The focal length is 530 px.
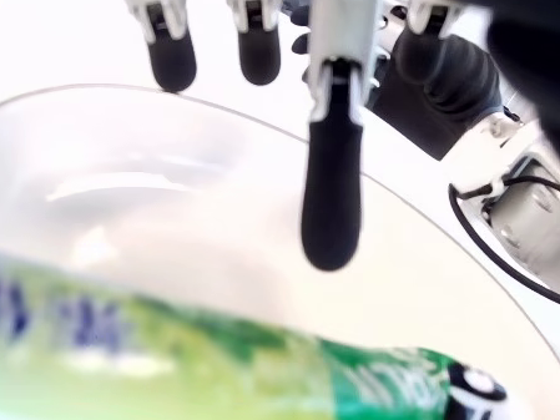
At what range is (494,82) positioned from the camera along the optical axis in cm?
22.7

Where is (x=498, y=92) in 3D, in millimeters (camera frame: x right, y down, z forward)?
(104, -58, 231)

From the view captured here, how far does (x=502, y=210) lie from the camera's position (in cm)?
20.5

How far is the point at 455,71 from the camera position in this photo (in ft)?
0.73

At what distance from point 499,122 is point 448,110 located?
24 mm

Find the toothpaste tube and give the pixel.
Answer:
(237, 385)

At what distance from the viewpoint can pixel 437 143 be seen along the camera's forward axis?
9.28 inches

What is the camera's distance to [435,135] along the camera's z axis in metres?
0.23

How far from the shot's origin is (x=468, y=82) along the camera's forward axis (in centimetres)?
22.0

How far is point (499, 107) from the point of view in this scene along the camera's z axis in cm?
23.3

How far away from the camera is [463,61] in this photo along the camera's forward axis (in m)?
0.22

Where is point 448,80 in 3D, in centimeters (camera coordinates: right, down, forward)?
(7.5, -5.9, 22.2)
